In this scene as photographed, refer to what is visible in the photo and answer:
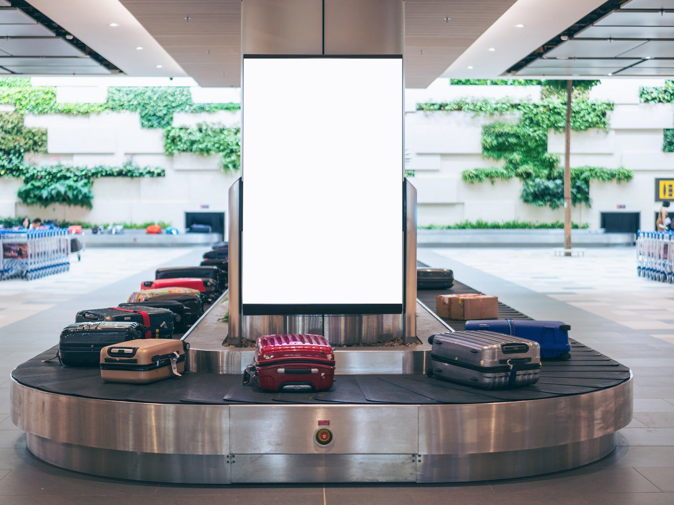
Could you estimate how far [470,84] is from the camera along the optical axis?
27918mm

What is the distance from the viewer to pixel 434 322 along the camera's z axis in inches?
242

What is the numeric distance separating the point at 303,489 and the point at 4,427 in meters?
2.24

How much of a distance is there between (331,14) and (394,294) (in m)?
1.99

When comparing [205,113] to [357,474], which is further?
[205,113]

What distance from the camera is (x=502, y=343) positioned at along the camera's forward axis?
4.26 m

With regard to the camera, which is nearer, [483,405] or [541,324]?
[483,405]

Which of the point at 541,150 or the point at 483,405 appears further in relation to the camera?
the point at 541,150

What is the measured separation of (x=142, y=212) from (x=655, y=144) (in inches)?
761

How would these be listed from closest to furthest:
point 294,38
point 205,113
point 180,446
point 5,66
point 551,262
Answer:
point 180,446 → point 294,38 → point 5,66 → point 551,262 → point 205,113

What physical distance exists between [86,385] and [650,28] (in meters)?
10.9

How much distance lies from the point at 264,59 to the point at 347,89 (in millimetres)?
592

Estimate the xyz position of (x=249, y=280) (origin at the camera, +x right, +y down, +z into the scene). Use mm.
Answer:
(-584, 190, 4936)

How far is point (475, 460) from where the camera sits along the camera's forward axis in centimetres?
402

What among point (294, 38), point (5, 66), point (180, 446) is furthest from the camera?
point (5, 66)

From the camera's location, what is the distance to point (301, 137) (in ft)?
16.1

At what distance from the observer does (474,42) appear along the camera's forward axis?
12.9 meters

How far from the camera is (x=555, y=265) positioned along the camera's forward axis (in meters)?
17.8

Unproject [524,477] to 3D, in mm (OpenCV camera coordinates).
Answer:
(1027, 1232, 4061)

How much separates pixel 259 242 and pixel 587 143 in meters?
25.3

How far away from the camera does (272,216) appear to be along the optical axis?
493cm

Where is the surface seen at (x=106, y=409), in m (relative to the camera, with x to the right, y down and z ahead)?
(-1.25, 0.86, 3.99)

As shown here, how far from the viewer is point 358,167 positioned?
494 cm
